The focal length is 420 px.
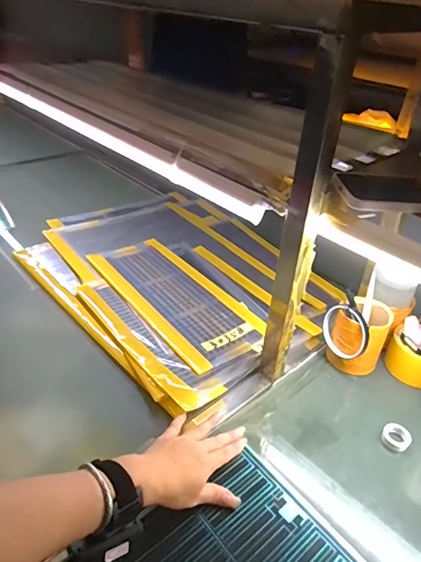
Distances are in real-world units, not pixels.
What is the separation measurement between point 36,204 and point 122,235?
1.234 feet

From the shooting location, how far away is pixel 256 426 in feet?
1.96

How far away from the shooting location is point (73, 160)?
47.40 inches

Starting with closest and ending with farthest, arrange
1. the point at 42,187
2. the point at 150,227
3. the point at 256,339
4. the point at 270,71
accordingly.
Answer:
the point at 256,339, the point at 150,227, the point at 42,187, the point at 270,71

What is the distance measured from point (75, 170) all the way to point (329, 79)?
3.094 ft

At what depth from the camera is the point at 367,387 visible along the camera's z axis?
693mm

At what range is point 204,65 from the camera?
5.418 ft

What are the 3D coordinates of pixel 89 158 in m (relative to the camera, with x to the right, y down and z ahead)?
(-0.346, -0.350, 1.209)

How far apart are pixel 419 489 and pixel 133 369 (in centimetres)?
41.9

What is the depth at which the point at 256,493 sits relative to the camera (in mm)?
515

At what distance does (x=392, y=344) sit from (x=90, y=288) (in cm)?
54.0

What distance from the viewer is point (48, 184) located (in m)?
1.19

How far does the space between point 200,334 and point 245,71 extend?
1415 millimetres

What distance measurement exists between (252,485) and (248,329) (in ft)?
0.89

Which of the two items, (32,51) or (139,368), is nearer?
(139,368)

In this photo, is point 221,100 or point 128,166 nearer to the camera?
point 221,100

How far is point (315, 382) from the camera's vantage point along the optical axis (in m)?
0.67

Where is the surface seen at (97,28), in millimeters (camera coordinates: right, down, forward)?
(-356, -794, 1334)

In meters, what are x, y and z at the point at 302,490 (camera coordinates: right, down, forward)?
(0.113, 0.258, 0.522)

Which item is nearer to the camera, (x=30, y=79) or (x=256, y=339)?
(x=256, y=339)

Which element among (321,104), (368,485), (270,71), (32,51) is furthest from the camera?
(270,71)

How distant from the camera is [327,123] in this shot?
0.44 m

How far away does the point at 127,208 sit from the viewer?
1.10m
